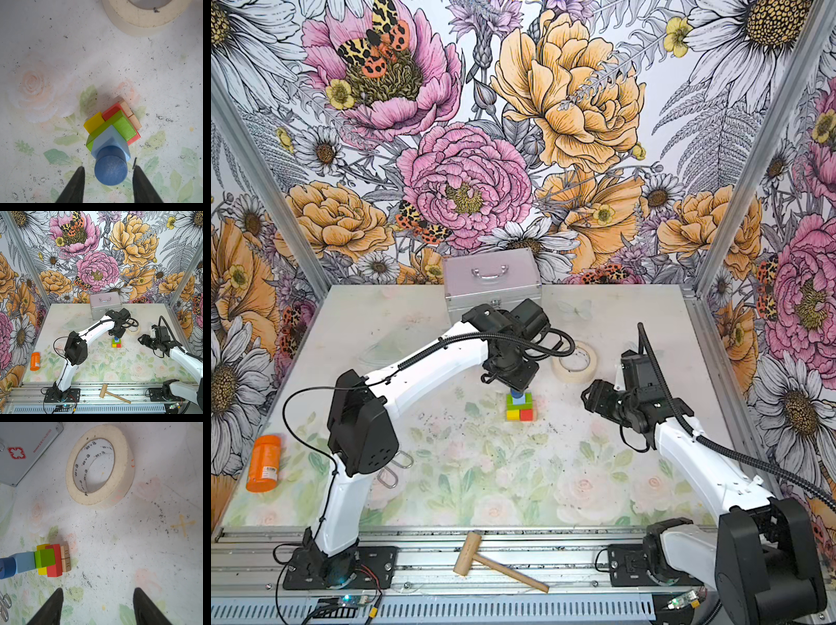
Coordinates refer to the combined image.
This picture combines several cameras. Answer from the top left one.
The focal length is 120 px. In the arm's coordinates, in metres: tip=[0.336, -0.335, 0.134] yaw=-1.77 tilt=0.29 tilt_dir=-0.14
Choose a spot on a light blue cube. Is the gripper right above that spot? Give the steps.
Light blue cube: at (110, 139)
Spot straight below the gripper: (108, 163)
Gap right in the image ≈ 0.002 m
Gap up in the image ≈ 0.014 m
Image right, in the arm's axes = (cos(yaw), sin(yaw)) = (cos(-1.77), sin(-1.77)) = (-0.198, -0.980)
Image up, in the arm's axes = (-sin(yaw), cos(yaw)) = (0.980, -0.198)
Move = gap right · image right + gap up · image up = 0.002 · (-0.198, -0.980) + 0.014 · (0.980, -0.198) = (0.013, -0.005) m
Goal = tip + move = (0.336, -0.335) + (0.013, -0.005) = (0.349, -0.340) m
Length of the move = √(0.013² + (-0.005)²) = 0.014 m
Lined up (within 0.02 m)? 0.014 < 0.02, so yes
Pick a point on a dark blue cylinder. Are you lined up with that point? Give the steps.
Dark blue cylinder: at (111, 170)
Spot straight below the gripper: (108, 163)
Gap right in the image ≈ 0.003 m
Gap up in the image ≈ -0.008 m
Image right, in the arm's axes = (cos(yaw), sin(yaw)) = (cos(-1.77), sin(-1.77)) = (-0.198, -0.980)
Image up, in the arm's axes = (-sin(yaw), cos(yaw)) = (0.980, -0.198)
Move = gap right · image right + gap up · image up = 0.003 · (-0.198, -0.980) + (-0.008) · (0.980, -0.198) = (-0.008, -0.001) m
Goal = tip + move = (0.336, -0.335) + (-0.008, -0.001) = (0.328, -0.336) m
Length of the move = √((-0.008)² + (-0.001)²) = 0.008 m
Lined up (within 0.02 m)? 0.008 < 0.02, so yes
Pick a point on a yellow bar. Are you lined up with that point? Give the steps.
Yellow bar: at (93, 122)
Spot straight below the gripper: (108, 163)
Gap right in the image ≈ -0.024 m
Gap up in the image ≈ 0.011 m
Image right, in the arm's axes = (cos(yaw), sin(yaw)) = (cos(-1.77), sin(-1.77)) = (-0.198, -0.980)
Image up, in the arm's axes = (-sin(yaw), cos(yaw)) = (0.980, -0.198)
Move = gap right · image right + gap up · image up = -0.024 · (-0.198, -0.980) + 0.011 · (0.980, -0.198) = (0.016, 0.021) m
Goal = tip + move = (0.336, -0.335) + (0.016, 0.021) = (0.352, -0.314) m
Length of the move = √(0.016² + 0.021²) = 0.026 m
Lined up (within 0.02 m)? 0.026 ≥ 0.02, so no
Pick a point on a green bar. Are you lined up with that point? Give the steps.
Green bar: at (123, 125)
Spot straight below the gripper: (108, 163)
Gap right in the image ≈ 0.018 m
Gap up in the image ≈ 0.017 m
Image right, in the arm's axes = (cos(yaw), sin(yaw)) = (cos(-1.77), sin(-1.77)) = (-0.198, -0.980)
Image up, in the arm's axes = (-sin(yaw), cos(yaw)) = (0.980, -0.198)
Move = gap right · image right + gap up · image up = 0.018 · (-0.198, -0.980) + 0.017 · (0.980, -0.198) = (0.013, -0.021) m
Goal = tip + move = (0.336, -0.335) + (0.013, -0.021) = (0.349, -0.356) m
Length of the move = √(0.013² + (-0.021)²) = 0.025 m
Lined up (within 0.02 m)? 0.025 ≥ 0.02, so no
